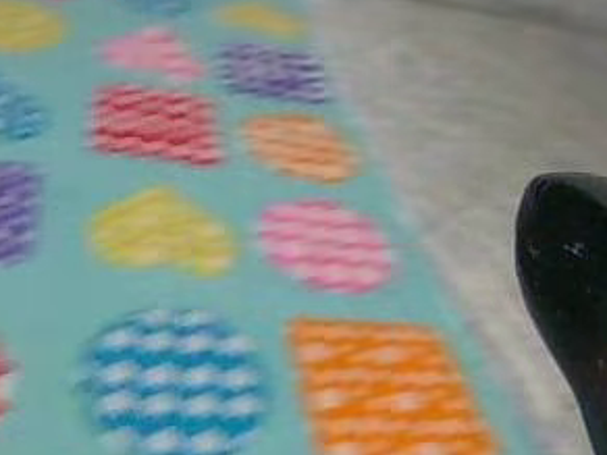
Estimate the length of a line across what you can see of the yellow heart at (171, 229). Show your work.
True size: about 12.0 cm
Edges: (92, 221), (229, 236)
Size in the image = sqrt((229 - 92)^2 + (236 - 221)^2) = 138 px
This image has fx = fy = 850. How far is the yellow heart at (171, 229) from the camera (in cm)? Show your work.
Distance = focal length * true size / size in the image = 850 * 12.0 / 138 = 73.9 cm
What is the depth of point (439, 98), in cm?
109.7
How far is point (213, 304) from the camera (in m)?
0.664
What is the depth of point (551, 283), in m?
0.094
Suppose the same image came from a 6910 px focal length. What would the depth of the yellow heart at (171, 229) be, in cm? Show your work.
Distance = focal length * true size / size in the image = 6910 * 12.0 / 138 = 600.9 cm
